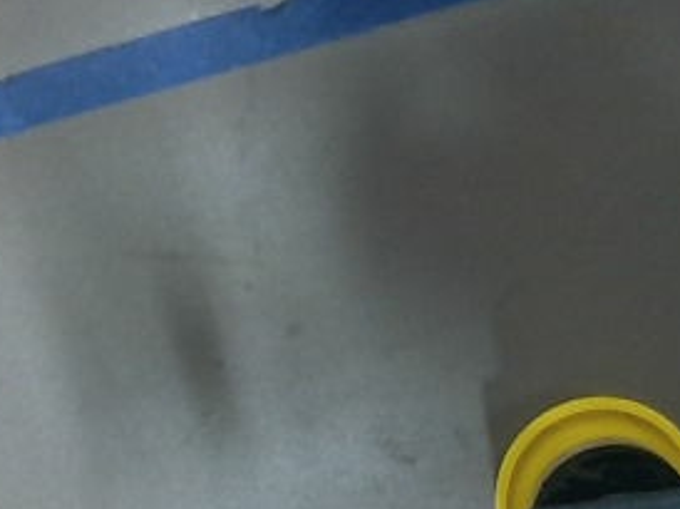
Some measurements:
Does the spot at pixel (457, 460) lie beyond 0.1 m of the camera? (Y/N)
Y
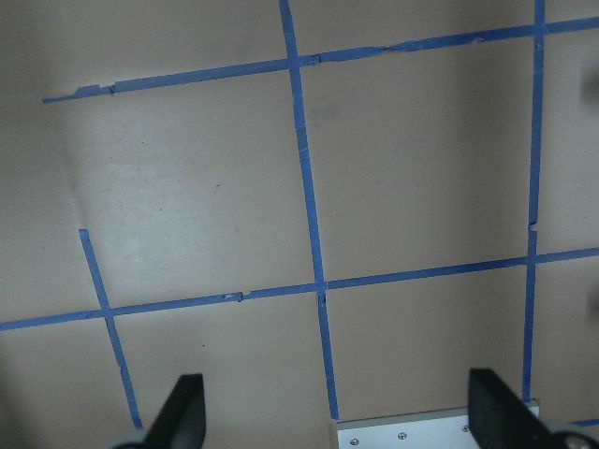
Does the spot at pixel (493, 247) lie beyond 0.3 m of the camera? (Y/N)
Y
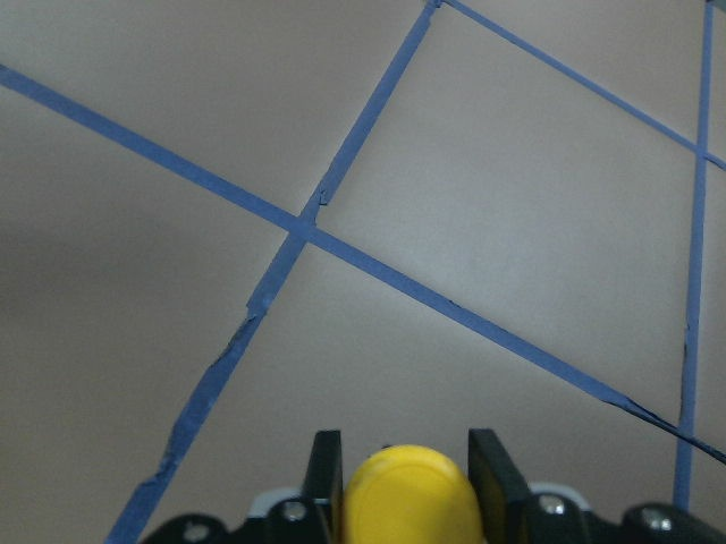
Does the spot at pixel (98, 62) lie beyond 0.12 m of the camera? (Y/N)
Y
